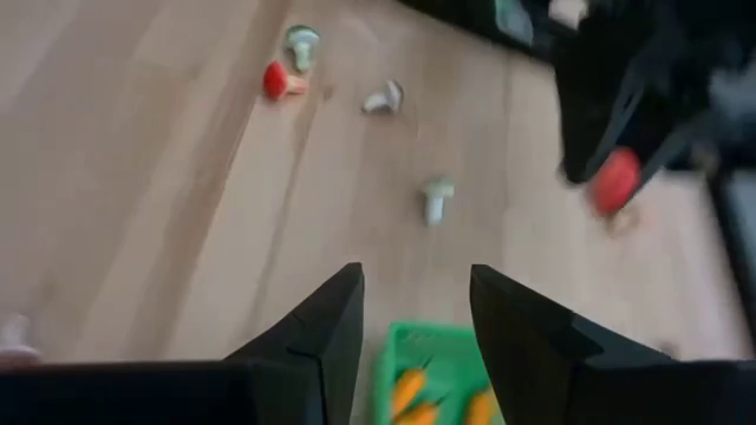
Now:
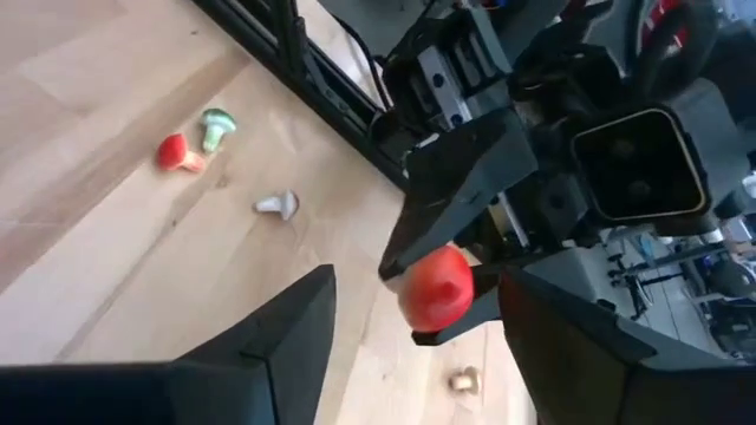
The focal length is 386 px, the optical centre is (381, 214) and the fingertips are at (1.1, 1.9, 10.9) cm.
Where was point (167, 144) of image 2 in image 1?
[268, 75]
